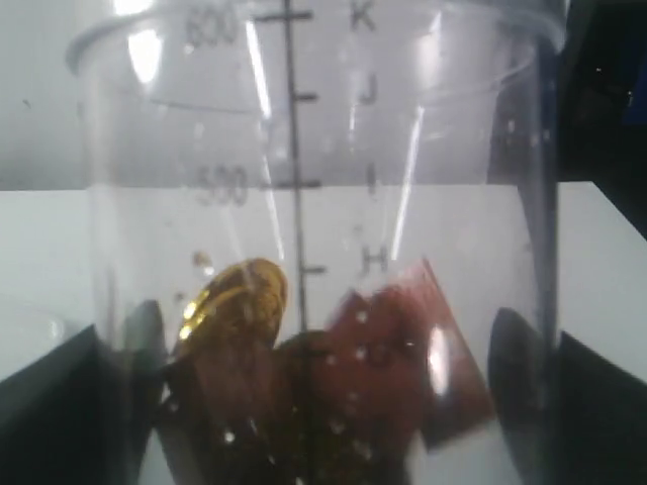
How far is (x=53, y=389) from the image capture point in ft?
0.255

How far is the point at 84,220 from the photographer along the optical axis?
0.647m

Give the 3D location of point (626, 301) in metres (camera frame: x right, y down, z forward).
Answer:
(0.307, 0.082, 0.509)

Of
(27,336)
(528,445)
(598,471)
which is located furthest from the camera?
(27,336)

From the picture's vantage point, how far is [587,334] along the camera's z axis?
471 mm

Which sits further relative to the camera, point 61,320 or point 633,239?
point 633,239

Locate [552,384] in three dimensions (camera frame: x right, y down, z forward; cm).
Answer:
(4.2, 3.0, 9.2)

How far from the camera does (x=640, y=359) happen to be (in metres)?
0.446

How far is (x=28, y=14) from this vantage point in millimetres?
591

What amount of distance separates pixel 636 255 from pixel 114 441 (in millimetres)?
621

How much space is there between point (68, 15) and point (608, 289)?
2.239 ft

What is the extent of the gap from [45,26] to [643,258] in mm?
745

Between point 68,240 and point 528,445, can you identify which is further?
point 68,240

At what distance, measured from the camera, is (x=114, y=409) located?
94 mm

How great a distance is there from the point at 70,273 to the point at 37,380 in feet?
1.734

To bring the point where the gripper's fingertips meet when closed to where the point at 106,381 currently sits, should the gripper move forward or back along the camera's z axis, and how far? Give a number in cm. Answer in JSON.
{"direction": "back", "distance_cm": 3.0}

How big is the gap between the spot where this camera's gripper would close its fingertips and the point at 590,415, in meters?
0.058

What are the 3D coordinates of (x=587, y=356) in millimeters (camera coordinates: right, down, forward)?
(50, 25, 94)

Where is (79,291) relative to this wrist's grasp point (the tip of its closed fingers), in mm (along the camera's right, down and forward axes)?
(-257, 41, 409)

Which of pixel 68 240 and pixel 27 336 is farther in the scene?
pixel 68 240

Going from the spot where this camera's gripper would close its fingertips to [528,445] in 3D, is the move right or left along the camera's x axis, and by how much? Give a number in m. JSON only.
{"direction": "right", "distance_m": 0.041}

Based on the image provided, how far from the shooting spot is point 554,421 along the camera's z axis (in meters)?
0.091

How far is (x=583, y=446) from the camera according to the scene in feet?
0.266

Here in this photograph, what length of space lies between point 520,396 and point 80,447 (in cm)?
8.4

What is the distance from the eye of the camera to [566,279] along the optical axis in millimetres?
538

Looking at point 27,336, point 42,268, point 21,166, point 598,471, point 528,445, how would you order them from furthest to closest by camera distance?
point 21,166 → point 42,268 → point 27,336 → point 528,445 → point 598,471
